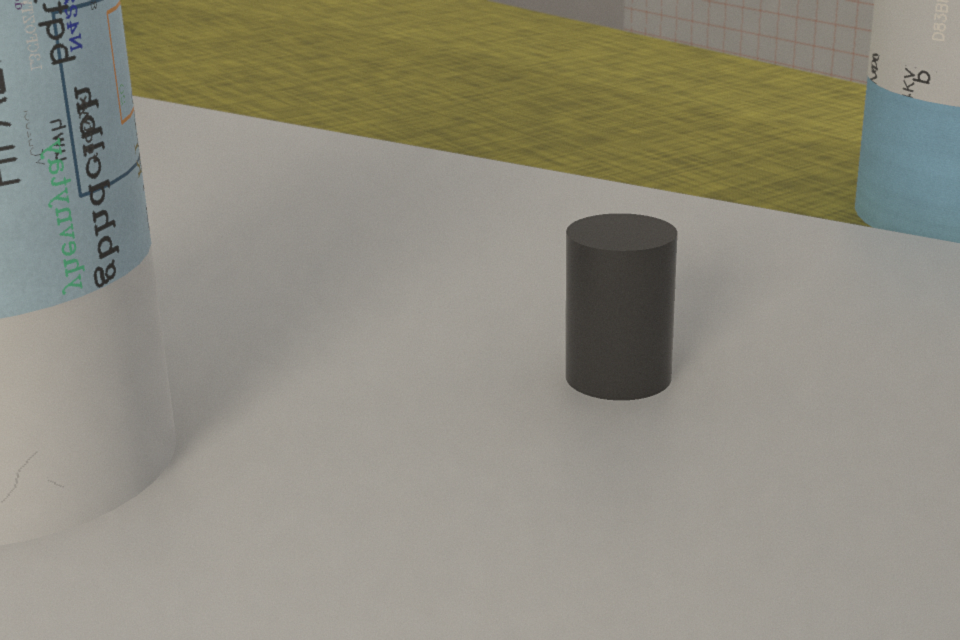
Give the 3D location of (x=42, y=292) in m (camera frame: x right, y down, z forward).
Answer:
(-0.069, -0.004, 0.206)

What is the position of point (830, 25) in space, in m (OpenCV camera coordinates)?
(0.454, -0.381, 1.694)

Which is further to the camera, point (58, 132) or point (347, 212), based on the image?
point (347, 212)

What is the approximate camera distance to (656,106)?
50.5 centimetres

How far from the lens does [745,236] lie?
1.135 feet

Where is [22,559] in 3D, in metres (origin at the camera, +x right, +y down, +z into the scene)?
(-0.075, 0.039, 0.213)

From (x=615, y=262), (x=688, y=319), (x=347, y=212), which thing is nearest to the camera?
(x=615, y=262)

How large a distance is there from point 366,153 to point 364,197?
46 mm

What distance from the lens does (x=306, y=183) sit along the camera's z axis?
39.7 cm

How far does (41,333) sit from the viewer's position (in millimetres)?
208

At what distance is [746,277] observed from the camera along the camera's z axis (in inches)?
12.58

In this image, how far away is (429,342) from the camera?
0.946 ft

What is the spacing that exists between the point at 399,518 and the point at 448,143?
260 mm

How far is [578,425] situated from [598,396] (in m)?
0.012

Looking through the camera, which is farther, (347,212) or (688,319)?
(347,212)

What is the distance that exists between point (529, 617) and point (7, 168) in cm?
10.3

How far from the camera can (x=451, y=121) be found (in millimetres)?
491

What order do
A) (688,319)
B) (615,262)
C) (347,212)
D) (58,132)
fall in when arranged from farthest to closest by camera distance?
(347,212) > (688,319) > (615,262) > (58,132)

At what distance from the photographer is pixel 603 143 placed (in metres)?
0.460

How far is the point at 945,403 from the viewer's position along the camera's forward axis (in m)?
0.257

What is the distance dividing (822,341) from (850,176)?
0.150 m

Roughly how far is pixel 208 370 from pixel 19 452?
2.69 inches
